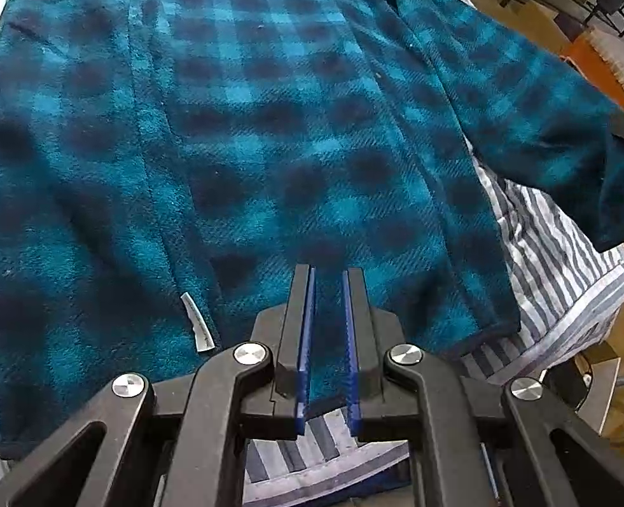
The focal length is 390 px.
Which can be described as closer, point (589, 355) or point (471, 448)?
point (471, 448)

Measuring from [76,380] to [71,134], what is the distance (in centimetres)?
13.2

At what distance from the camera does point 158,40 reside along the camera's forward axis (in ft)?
0.755

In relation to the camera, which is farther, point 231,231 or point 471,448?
point 231,231

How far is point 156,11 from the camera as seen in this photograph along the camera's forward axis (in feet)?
0.786

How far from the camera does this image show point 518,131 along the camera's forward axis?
290 mm

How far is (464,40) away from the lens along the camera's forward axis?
348mm

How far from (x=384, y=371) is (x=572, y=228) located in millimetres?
395

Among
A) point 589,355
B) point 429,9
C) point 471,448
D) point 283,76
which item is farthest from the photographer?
point 589,355

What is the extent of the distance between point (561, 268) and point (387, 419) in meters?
0.344

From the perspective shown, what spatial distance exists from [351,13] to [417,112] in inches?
5.31

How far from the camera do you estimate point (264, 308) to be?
21.3cm

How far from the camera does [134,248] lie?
18.3 cm

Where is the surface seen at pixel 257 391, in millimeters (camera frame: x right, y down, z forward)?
(-12, 30, 81)

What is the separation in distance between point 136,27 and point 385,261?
236 millimetres

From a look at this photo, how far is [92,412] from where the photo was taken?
65 millimetres

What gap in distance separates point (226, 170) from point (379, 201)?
10.2 cm

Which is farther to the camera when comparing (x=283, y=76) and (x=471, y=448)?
(x=283, y=76)

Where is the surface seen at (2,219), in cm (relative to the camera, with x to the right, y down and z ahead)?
(-16.1, -0.8, 15.6)

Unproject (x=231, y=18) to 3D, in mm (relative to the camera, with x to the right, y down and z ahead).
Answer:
(-73, -202, 292)

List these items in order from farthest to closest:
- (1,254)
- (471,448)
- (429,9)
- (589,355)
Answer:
(589,355), (429,9), (1,254), (471,448)

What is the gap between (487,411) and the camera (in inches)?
2.87

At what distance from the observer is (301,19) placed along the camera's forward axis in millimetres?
316
